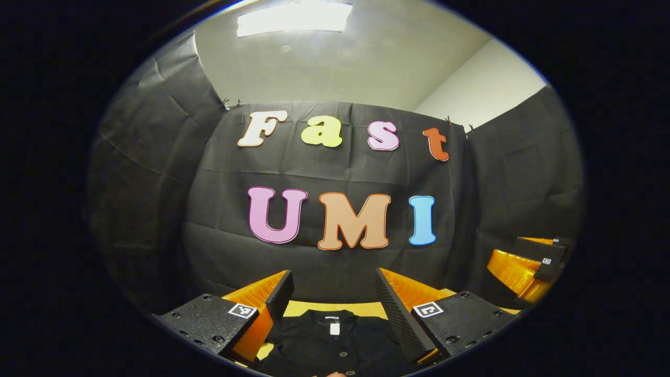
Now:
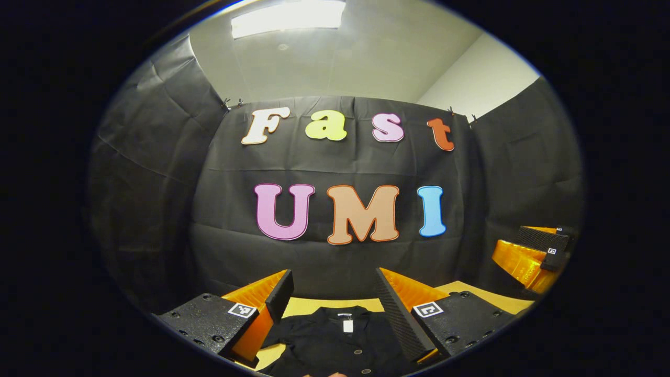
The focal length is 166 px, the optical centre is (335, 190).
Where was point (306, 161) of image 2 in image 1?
[300, 166]
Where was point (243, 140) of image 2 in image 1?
[239, 142]
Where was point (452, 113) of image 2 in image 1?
[449, 122]
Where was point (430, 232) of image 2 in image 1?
[419, 241]
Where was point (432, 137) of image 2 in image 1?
[427, 146]
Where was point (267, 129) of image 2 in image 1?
[263, 131]
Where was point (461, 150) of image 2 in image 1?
[456, 161]
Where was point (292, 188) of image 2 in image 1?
[285, 193]
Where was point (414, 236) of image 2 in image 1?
[404, 244]
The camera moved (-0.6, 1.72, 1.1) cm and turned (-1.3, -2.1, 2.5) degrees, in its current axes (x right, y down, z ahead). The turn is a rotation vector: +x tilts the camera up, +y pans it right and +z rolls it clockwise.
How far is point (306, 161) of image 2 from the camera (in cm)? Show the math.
Same point in image 1: (300, 166)
Lens distortion: small
With the camera's turn undone = (300, 166) rotated by (1.3, 2.1, -2.5) degrees = (305, 164)
Disparity in y = 164 - 161 = 3 px, too small to triangulate
Depth by eye ≈ 80.0 cm
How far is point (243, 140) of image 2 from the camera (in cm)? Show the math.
Same point in image 1: (239, 142)
Lens distortion: too large to triangulate
Depth by eye ≈ 85.2 cm
